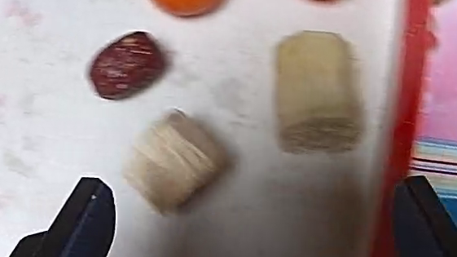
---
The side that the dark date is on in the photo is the left.
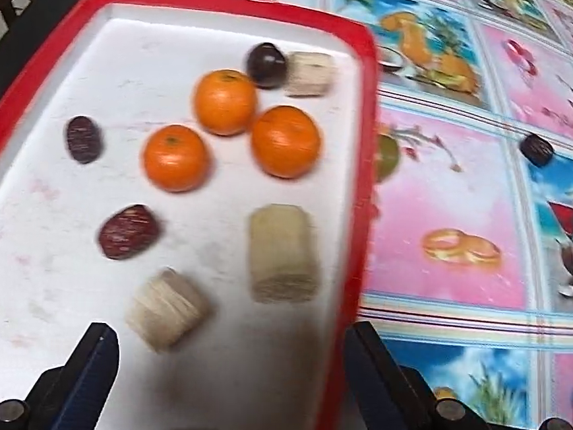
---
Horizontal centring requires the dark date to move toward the right.
